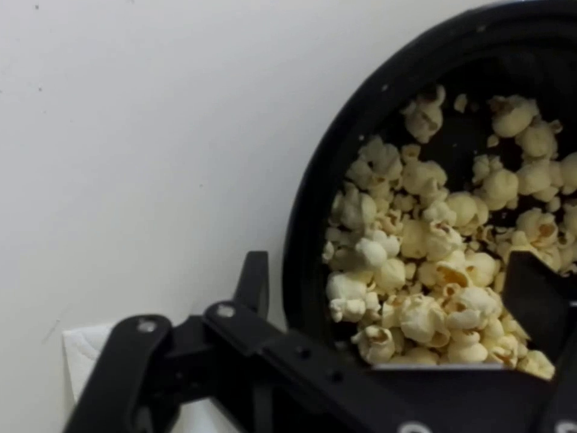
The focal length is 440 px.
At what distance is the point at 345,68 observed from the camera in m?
0.18

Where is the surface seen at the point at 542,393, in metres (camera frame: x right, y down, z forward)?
(0.047, 0.033, 0.080)

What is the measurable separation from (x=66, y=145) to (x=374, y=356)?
0.14 meters

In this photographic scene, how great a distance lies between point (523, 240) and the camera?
0.616 feet

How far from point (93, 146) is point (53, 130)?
1.5cm

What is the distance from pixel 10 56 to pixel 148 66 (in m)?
0.05

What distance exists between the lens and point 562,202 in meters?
0.20

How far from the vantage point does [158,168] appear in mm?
176

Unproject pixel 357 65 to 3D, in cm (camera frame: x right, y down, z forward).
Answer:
(2.9, -6.2, 18.1)

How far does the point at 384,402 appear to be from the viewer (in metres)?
0.07

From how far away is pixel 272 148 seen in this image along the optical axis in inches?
7.19

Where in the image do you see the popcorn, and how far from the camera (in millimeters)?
[442,243], 173 millimeters

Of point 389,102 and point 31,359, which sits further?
point 31,359

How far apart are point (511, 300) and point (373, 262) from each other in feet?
0.16

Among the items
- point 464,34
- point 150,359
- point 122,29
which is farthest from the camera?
point 122,29

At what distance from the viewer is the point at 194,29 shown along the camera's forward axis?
0.17 metres

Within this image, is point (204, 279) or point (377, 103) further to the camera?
point (204, 279)

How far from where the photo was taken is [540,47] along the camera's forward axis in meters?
0.16
